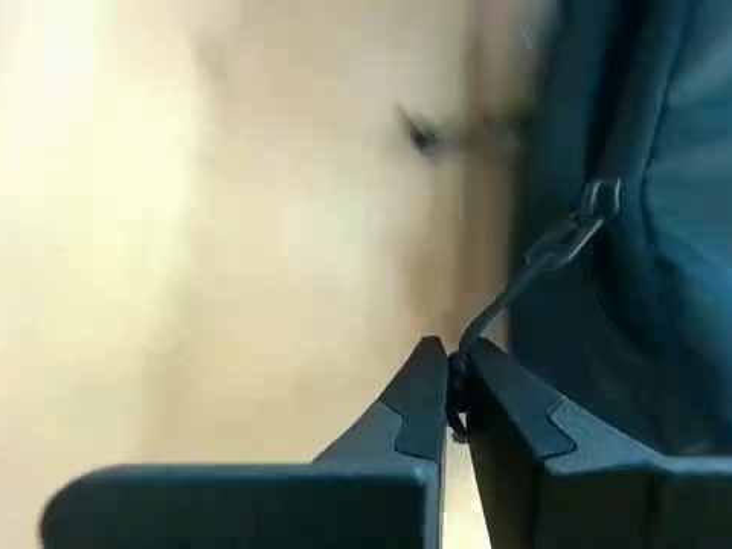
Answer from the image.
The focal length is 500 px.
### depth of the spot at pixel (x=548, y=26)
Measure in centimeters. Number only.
22.3

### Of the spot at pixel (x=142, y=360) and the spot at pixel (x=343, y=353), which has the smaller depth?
spot at pixel (x=142, y=360)

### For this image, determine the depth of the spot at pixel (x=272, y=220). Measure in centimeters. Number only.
15.3

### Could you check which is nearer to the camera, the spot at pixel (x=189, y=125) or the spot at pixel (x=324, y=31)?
spot at pixel (x=189, y=125)

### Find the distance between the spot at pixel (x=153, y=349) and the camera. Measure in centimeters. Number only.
13.3

